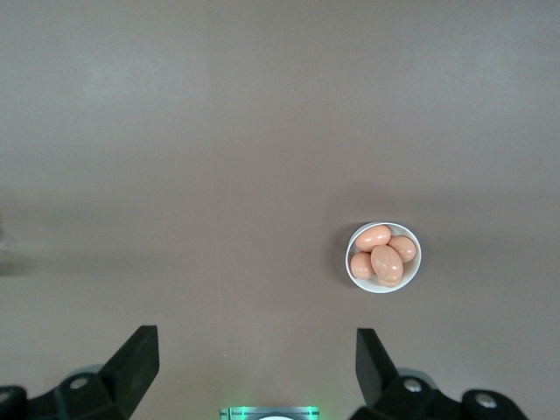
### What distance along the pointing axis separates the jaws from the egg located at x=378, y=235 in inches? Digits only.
14.3

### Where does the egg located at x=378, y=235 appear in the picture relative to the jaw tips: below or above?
above

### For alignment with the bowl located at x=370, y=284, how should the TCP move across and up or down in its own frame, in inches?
6.2 to the right, then 4.1 down

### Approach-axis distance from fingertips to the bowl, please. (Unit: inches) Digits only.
14.7

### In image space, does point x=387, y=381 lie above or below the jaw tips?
below

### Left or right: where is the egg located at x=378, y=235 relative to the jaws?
right

